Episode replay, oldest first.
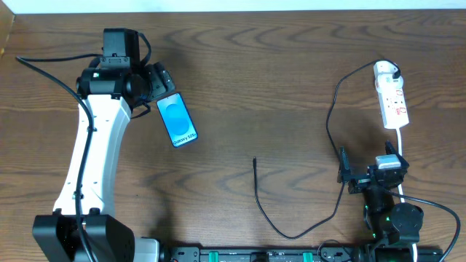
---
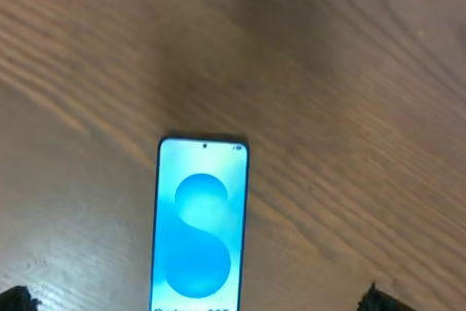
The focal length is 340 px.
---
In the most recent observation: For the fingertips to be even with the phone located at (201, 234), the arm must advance 16 cm.
